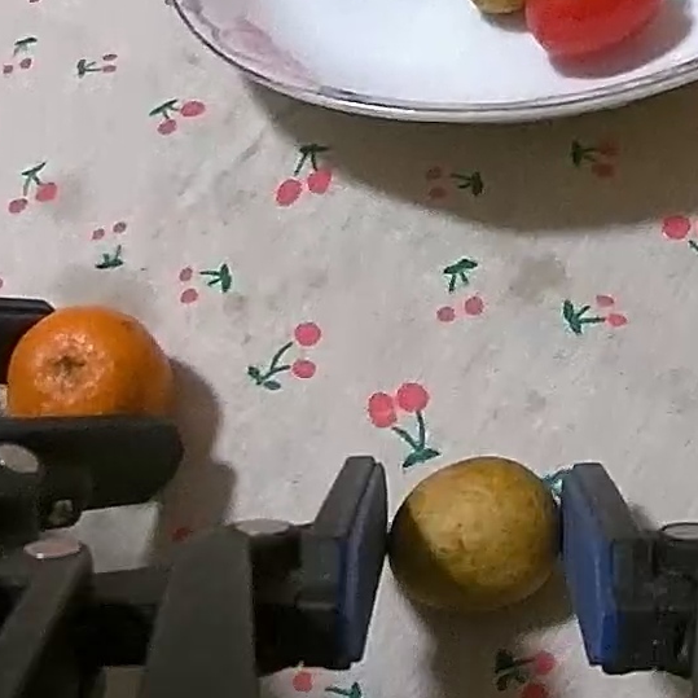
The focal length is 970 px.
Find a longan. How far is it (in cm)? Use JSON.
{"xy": [474, 534], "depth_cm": 13.6}
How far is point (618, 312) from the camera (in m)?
0.201
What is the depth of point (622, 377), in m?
0.193
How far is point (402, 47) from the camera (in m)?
0.242
